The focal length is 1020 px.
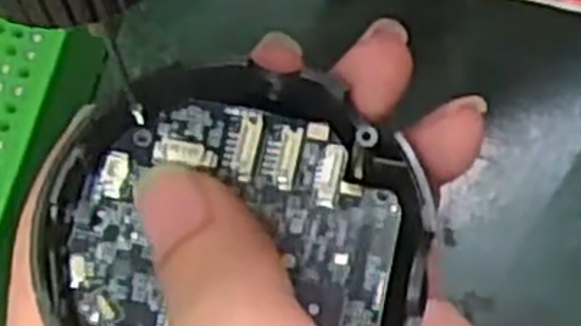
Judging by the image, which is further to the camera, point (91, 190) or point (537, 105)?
point (537, 105)

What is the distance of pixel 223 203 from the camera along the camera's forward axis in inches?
7.08

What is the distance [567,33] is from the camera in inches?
10.31

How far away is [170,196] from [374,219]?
40mm

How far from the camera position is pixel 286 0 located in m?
0.264

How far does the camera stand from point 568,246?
239 millimetres

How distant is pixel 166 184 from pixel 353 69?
0.043 m

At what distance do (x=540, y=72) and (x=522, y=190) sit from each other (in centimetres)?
3.4

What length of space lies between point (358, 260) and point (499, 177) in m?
0.066

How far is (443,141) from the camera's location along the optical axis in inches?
7.57

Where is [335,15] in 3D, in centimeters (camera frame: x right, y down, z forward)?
(1.2, -3.8, 26.2)

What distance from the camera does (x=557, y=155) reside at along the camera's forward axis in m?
0.246

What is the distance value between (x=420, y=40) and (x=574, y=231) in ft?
0.205

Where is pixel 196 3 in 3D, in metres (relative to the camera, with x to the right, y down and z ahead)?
(-0.024, -0.041, 0.265)

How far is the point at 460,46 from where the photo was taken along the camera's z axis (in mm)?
261

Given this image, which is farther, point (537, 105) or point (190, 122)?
point (537, 105)

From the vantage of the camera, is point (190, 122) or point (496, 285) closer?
point (190, 122)

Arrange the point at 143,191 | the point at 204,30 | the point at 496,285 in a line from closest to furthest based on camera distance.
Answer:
1. the point at 143,191
2. the point at 496,285
3. the point at 204,30

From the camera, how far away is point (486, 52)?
0.853 ft

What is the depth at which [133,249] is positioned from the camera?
0.192 m

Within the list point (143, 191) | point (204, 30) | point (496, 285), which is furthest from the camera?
point (204, 30)

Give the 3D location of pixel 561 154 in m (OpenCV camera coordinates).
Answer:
(0.066, -0.002, 0.246)

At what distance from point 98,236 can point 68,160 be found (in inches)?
0.61
